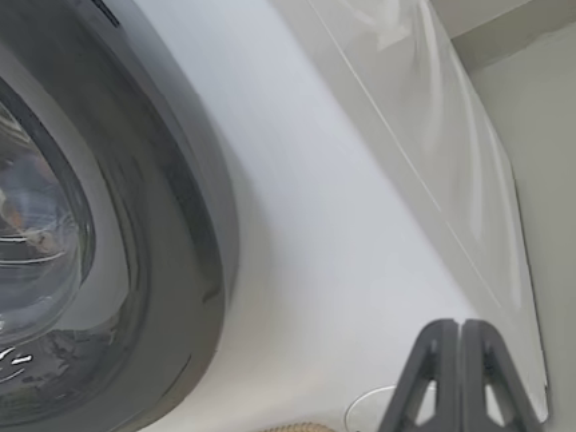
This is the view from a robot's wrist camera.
### Let me know whether the spot at pixel (119,333) is farther from the camera than 200mm.
Yes

### Distance of the spot at pixel (20,191) from the lens?
540mm

### So how far away from us is the spot at pixel (316,193) in this picture?
398mm

### The spot at pixel (572,150) — depth?
761mm

### I want to know how far the spot at pixel (3,71) is from the camera.
348mm

### please estimate depth for the spot at pixel (286,139)
379mm

